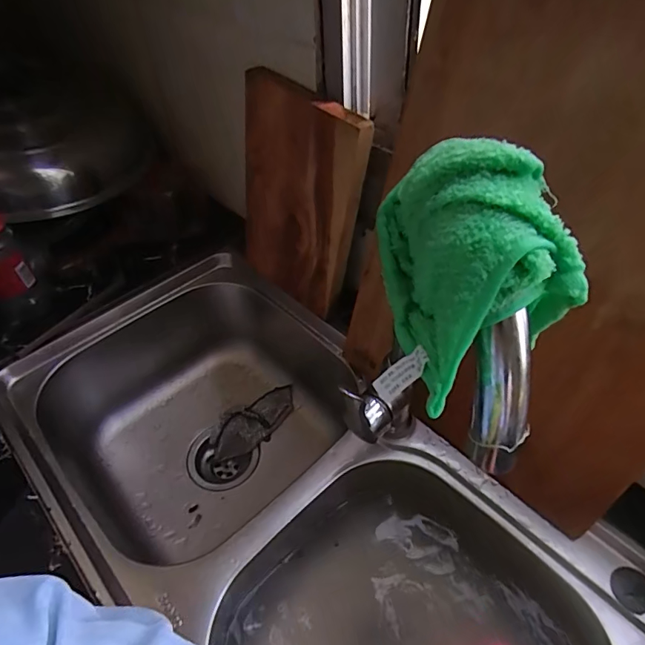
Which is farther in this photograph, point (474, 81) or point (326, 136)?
point (326, 136)

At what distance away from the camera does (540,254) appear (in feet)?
0.60

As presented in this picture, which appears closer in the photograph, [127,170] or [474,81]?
[474,81]

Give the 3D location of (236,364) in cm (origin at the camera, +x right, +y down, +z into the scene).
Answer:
(-15.1, 7.3, 80.6)

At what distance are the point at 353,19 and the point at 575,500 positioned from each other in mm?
529

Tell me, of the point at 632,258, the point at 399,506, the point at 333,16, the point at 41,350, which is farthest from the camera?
the point at 41,350

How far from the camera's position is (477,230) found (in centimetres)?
19.2

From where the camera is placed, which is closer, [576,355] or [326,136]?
[576,355]

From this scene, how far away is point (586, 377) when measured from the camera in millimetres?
387

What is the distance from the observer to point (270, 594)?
1.664ft

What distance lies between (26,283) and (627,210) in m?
0.67

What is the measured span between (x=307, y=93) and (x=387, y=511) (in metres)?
0.48

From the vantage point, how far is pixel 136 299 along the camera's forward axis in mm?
679

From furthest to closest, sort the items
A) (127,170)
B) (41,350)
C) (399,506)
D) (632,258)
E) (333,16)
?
1. (127,170)
2. (41,350)
3. (399,506)
4. (333,16)
5. (632,258)

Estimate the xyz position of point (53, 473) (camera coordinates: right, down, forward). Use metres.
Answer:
(-0.300, 0.168, 0.514)

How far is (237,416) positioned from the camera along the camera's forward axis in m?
0.74

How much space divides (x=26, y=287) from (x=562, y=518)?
67.9cm

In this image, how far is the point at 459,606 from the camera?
1.564ft

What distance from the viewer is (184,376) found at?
2.575 ft

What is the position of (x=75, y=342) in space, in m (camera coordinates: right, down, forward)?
(-0.342, 0.027, 0.639)

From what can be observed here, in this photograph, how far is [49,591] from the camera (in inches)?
10.00

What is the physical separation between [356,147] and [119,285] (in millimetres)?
420

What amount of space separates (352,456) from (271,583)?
0.17 metres
